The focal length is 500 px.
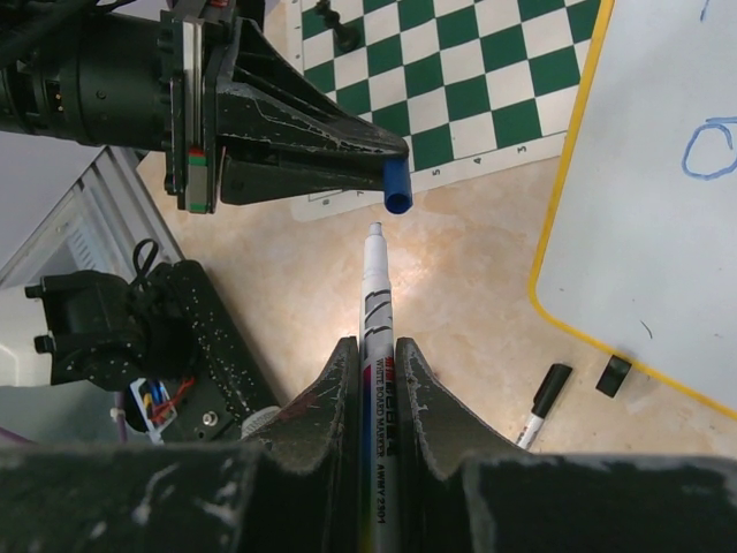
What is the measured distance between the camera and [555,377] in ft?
1.13

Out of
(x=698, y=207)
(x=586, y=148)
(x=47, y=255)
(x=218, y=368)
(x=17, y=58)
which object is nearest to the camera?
(x=17, y=58)

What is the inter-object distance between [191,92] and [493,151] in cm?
27.8

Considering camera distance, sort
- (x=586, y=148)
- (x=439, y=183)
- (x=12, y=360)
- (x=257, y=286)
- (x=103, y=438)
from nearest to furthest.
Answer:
(x=586, y=148) < (x=12, y=360) < (x=439, y=183) < (x=257, y=286) < (x=103, y=438)

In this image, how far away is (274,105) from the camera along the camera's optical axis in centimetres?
19.7

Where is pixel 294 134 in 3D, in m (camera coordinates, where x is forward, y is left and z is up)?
(0.205, 0.030, 0.058)

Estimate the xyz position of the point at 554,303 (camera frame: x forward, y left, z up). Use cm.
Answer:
(33.4, -12.8, -1.9)

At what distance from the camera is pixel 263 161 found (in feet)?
0.71

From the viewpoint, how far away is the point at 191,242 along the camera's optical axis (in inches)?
21.82

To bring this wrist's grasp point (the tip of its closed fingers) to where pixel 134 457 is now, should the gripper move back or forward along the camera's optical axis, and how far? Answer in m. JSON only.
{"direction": "back", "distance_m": 0.115}

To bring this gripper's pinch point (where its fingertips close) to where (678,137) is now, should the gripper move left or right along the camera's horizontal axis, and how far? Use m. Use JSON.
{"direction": "right", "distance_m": 0.145}

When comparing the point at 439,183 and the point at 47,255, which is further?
the point at 47,255

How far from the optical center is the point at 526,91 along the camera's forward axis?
407mm

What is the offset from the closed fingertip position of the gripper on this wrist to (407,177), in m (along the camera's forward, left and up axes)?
(0.063, -0.012, 0.063)

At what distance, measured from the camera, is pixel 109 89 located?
0.21 meters

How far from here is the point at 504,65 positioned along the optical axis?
421mm

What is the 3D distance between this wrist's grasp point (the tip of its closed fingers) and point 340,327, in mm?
299

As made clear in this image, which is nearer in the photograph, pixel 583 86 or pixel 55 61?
pixel 55 61

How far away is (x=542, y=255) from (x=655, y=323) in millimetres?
79

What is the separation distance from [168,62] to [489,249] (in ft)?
0.90

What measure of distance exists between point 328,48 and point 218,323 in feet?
0.98

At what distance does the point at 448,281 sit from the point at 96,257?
1.472 ft

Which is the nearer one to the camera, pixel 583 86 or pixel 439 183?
pixel 583 86

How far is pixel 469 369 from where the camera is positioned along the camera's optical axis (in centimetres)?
38.4

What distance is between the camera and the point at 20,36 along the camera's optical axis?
19.5 centimetres

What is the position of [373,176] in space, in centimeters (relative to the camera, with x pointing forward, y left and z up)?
(22.4, -0.3, 4.5)

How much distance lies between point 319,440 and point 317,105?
0.20 metres
